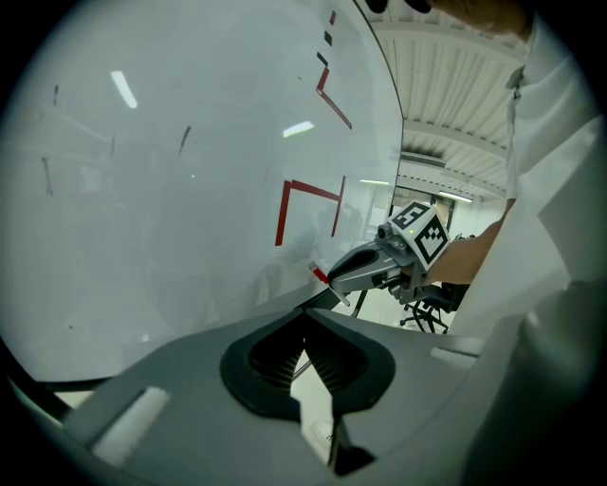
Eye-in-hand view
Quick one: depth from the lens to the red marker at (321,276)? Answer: 21.4 cm
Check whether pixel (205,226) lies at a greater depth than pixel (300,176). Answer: No
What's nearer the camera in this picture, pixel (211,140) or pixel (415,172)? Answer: Pixel (211,140)
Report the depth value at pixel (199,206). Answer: 9.9 cm
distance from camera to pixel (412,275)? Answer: 17.6 cm
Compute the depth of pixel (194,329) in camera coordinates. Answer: 11.7 cm
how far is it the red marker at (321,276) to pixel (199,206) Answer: 18.0 cm
